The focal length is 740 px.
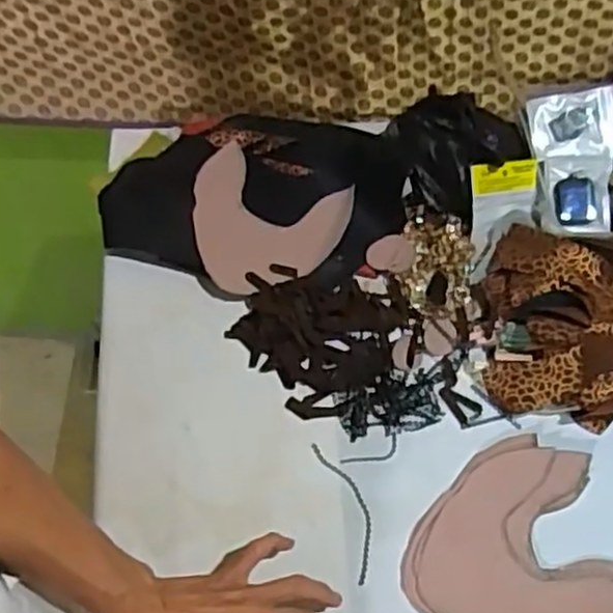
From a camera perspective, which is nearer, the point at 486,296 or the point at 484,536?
the point at 484,536

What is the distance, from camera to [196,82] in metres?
0.947

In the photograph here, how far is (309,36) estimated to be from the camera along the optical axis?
0.886 meters

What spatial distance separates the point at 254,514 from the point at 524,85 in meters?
0.632

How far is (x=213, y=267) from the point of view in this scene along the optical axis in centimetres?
75.3

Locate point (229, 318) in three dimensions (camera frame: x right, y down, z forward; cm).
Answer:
(-7.8, 1.4, 74.6)

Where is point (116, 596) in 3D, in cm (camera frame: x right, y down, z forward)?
(-12.9, 19.7, 48.9)

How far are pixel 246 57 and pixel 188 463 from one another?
50.6cm

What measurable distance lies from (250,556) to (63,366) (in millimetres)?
1083

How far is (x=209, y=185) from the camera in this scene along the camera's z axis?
2.595ft

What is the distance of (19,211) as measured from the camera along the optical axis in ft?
4.076

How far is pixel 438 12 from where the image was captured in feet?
2.798

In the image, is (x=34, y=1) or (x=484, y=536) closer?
(x=484, y=536)

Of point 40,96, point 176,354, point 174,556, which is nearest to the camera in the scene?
point 174,556

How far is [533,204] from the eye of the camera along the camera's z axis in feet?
2.591

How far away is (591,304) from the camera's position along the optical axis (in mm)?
700

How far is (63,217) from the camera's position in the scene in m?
1.250

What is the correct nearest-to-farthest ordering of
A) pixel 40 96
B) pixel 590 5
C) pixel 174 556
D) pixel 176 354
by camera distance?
pixel 174 556 < pixel 176 354 < pixel 590 5 < pixel 40 96

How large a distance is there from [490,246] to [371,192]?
0.139m

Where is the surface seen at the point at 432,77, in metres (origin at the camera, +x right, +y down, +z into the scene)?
(0.156, -0.284, 0.935)

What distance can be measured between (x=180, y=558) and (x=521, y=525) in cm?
30.3

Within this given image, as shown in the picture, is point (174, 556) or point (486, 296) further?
point (486, 296)

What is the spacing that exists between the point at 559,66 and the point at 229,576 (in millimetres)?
713
